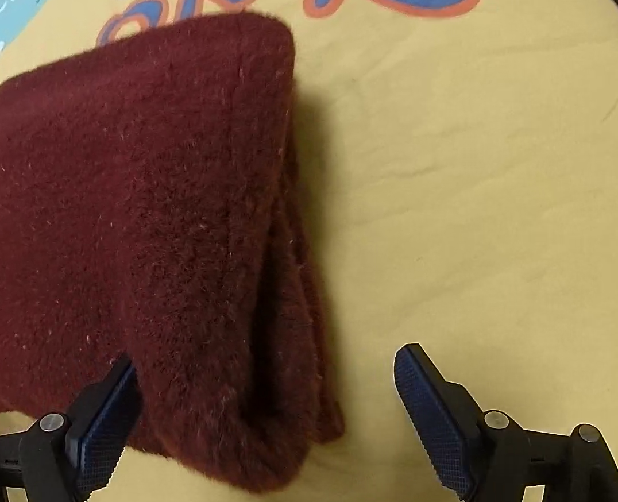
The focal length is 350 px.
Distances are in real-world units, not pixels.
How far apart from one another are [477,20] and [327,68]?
4.82 inches

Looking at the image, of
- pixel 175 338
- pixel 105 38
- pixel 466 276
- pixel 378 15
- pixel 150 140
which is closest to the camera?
pixel 175 338

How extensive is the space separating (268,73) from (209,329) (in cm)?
10.9

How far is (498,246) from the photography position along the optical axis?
0.165m

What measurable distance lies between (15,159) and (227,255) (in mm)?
154

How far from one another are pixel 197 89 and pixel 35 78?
15.4cm

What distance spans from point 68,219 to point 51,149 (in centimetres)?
4.4

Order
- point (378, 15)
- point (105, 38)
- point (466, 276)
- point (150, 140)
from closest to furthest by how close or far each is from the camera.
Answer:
point (150, 140), point (466, 276), point (378, 15), point (105, 38)

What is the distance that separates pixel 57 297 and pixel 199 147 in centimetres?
10.4

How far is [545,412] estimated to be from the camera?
0.143 m

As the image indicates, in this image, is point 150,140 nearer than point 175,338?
No

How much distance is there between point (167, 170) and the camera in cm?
13.0

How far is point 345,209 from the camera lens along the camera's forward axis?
181 mm

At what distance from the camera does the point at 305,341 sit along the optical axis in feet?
0.452

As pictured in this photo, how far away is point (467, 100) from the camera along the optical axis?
18.2 cm

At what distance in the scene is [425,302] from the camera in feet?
0.544

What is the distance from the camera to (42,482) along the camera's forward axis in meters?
0.042

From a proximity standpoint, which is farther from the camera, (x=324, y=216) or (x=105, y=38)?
(x=105, y=38)

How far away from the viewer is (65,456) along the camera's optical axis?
0.177ft

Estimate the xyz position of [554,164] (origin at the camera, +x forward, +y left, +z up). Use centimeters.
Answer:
(16.7, -14.5, 5.0)

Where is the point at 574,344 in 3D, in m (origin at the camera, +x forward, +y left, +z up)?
(0.147, -0.145, -0.049)

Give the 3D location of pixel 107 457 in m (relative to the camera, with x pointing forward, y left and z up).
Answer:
(0.067, 0.049, -0.052)

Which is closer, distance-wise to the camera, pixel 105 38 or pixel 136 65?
pixel 136 65
